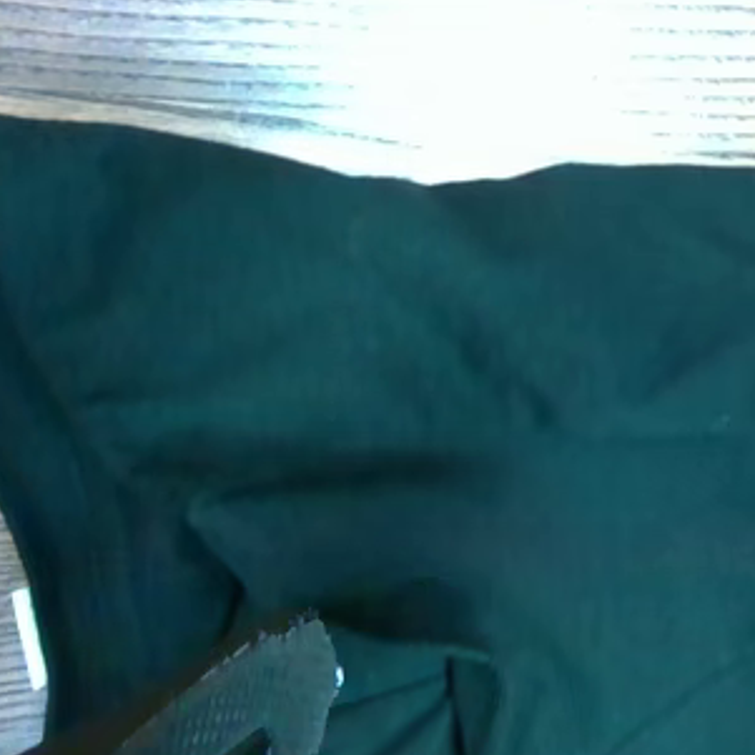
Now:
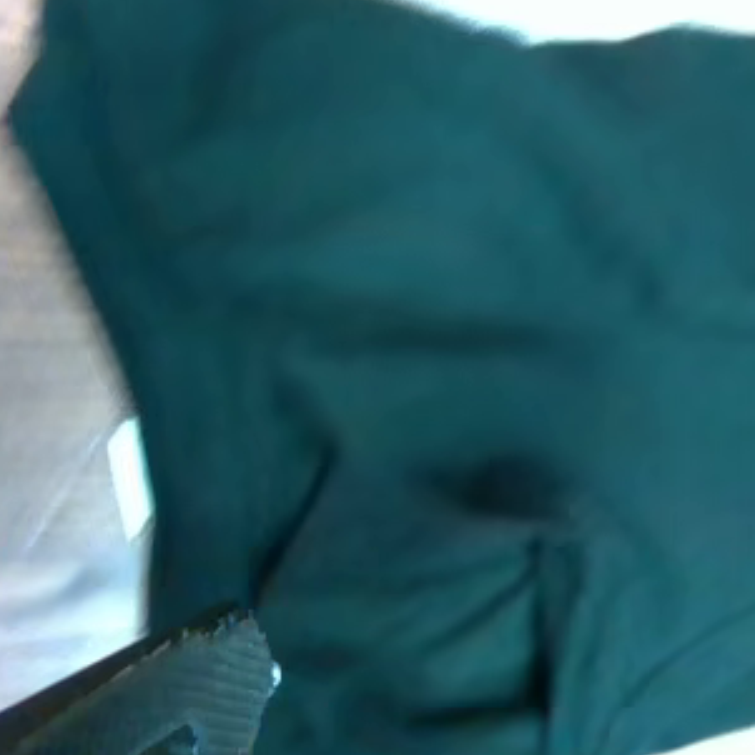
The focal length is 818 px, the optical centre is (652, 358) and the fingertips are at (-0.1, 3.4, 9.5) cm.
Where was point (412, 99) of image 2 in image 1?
[304, 247]
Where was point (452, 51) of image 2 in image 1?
[343, 205]
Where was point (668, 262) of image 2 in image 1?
[561, 383]
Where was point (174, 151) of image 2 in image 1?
[69, 318]
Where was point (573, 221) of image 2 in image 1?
[467, 352]
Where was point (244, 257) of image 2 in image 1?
[144, 415]
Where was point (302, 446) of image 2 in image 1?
[208, 593]
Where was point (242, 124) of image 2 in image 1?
[136, 286]
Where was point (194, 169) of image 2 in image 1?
[90, 333]
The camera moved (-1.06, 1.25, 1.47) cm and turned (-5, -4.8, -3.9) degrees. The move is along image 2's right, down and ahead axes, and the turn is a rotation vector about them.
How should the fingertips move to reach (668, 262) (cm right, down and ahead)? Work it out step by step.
Same point in image 1: (561, 383)
Lens distortion: small
Corrected for the turn = (561, 383) rotated by (5, 4.8, 3.9) degrees = (631, 308)
Disparity in y = 308 - 262 = 46 px
Pixels from centre = 308 - 358 = -50 px
Depth = (focal length * move down - pixels from centre * move ahead) / disparity = (818 * 1.25 - (-50) * 1.47) / 46 = (1022.5 - (-73.5)) / 46 = 1096 / 46 = 23.8 cm
Right of the camera = (x - centre x) * depth / focal length = (668 - 652) * 23.8 / 818 = 0.5 cm
Down from the camera = (y - centre y) * depth / focal length = (262 - 358) * 23.8 / 818 = -2.8 cm
From the fingertips = (right, down, depth) - fingertips = (0.5, -2.8, 23.8) - (-0.1, 3.4, 9.5) = (0.6, -6.2, 14.3) cm
Between the fingers? no
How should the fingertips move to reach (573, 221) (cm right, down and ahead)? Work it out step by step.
Same point in image 1: (467, 352)
Lens distortion: small
Corrected for the turn = (467, 352) rotated by (5, 4.8, 3.9) degrees = (540, 271)
Disparity in y = 271 - 221 = 50 px
Pixels from centre = 271 - 358 = -87 px
Depth = (focal length * move down - pixels from centre * move ahead) / disparity = (818 * 1.25 - (-87) * 1.47) / 50 = (1022.5 - (-127.89)) / 50 = 1150.39 / 50 = 23.0 cm
Right of the camera = (x - centre x) * depth / focal length = (573 - 652) * 23.0 / 818 = -2.2 cm
Down from the camera = (y - centre y) * depth / focal length = (221 - 358) * 23.0 / 818 = -3.9 cm
From the fingertips = (right, down, depth) - fingertips = (-2.2, -3.9, 23.0) - (-0.1, 3.4, 9.5) = (-2.1, -7.3, 13.5) cm
Between the fingers? no
